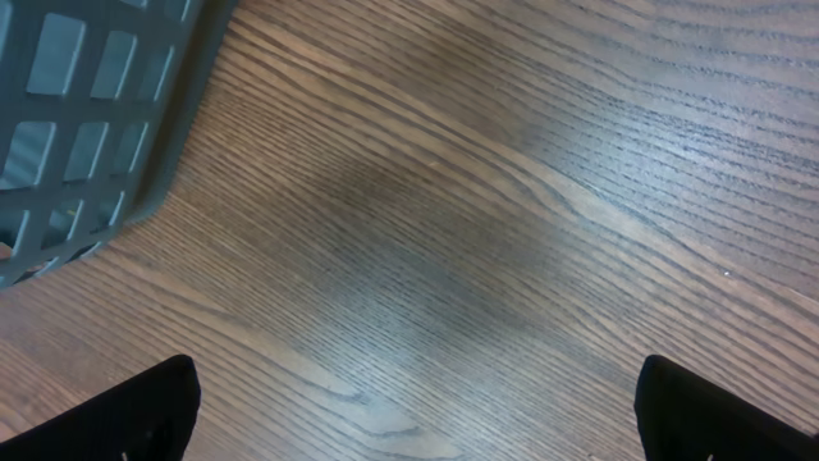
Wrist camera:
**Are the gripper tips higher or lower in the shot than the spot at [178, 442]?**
higher

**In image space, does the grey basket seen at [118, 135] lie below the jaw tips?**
no

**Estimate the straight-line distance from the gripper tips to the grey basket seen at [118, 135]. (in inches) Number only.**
6.3

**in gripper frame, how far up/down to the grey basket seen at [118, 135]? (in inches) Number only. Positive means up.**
1.3

